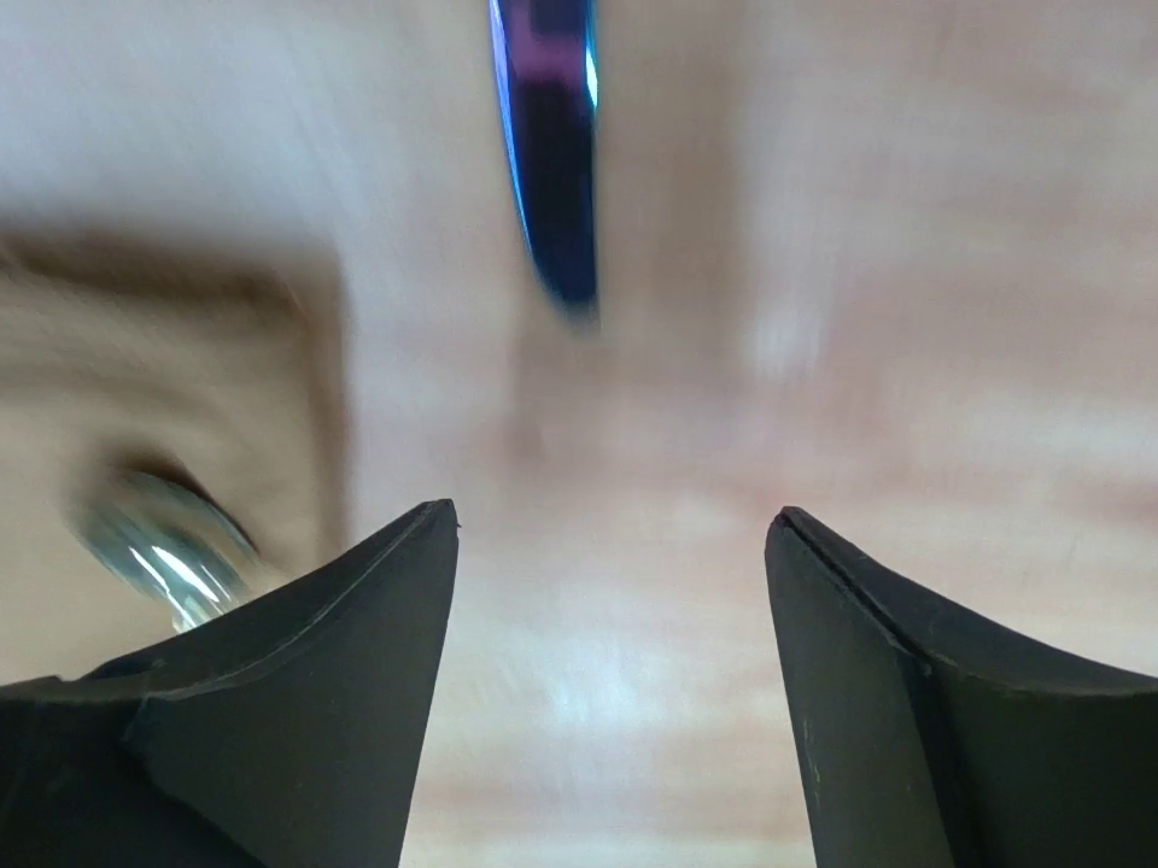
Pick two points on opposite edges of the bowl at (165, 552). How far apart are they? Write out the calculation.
True size ≈ 3.1 cm
Opposite edges: (139, 592), (217, 505)
Size in the image = √((217 - 139)² + (592 - 505)²) = 117 px
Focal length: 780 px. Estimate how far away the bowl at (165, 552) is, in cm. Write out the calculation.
Distance from the camera = focal length × true size / size in the image = 780 × 3.1 / 117 = 20.7 cm
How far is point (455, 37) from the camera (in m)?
0.151
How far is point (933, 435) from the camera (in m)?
0.201
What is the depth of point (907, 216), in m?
0.173
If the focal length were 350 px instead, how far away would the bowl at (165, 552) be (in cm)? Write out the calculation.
Distance from the camera = focal length × true size / size in the image = 350 × 3.1 / 117 = 9.3 cm
